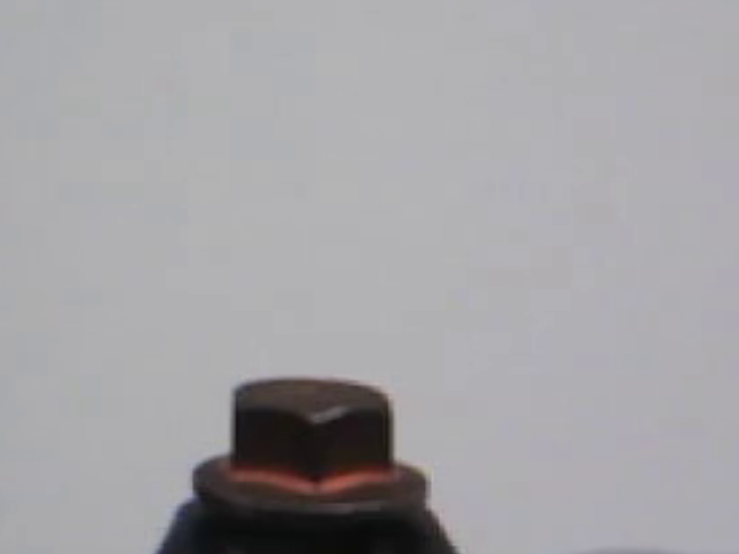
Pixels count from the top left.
**distance camera the rusty bolt at pixel 314,440
I need it in mm. Format: JSON**
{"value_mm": 105}

**How far back from the lens is the spot at pixel 344,143 (mm)? Format: JSON**
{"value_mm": 750}

**Judging by depth only, is the spot at pixel 87,177 nearer to the viewer than the spot at pixel 617,242? Format: JSON**
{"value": false}

